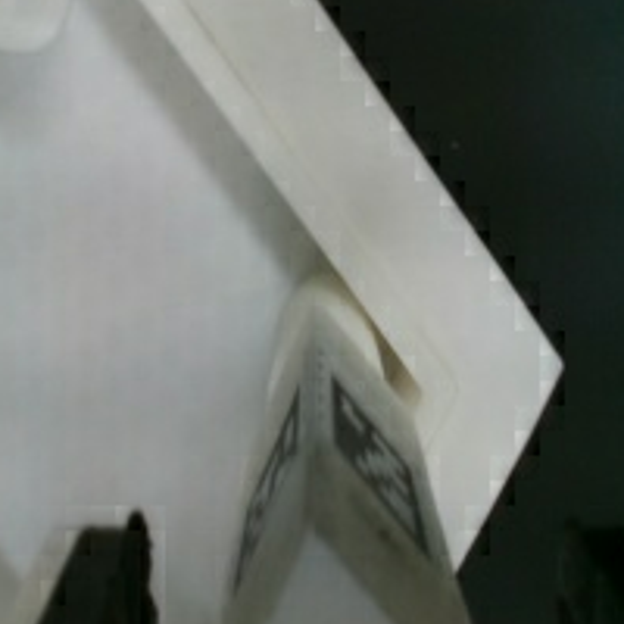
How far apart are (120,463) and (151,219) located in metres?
0.05

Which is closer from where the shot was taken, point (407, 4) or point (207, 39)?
point (207, 39)

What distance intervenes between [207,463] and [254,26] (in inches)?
3.35

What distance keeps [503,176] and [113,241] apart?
4.86 inches

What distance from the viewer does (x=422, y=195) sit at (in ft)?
0.41

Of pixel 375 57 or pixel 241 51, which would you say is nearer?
pixel 241 51

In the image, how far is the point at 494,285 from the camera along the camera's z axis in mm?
130

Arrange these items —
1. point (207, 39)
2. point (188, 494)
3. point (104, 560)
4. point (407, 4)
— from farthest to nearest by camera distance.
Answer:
point (188, 494)
point (407, 4)
point (207, 39)
point (104, 560)

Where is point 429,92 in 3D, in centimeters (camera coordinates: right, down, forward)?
(3.6, -3.8, 15.1)

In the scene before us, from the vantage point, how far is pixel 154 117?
15.1cm

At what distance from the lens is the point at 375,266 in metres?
0.13

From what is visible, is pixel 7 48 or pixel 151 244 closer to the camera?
pixel 7 48

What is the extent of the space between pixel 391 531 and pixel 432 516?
2.1 centimetres

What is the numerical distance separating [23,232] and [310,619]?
137mm

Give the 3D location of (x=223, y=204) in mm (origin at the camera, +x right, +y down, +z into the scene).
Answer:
(-28, -19, 155)

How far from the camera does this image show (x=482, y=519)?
0.14 metres

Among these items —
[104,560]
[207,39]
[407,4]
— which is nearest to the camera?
[104,560]

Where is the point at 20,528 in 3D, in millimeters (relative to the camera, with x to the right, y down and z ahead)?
(-101, 42, 173)

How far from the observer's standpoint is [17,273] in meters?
0.16

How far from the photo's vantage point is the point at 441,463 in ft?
0.45

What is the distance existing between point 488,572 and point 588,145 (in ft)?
0.28

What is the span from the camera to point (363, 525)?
70 mm

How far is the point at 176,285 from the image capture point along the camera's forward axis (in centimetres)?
15.9
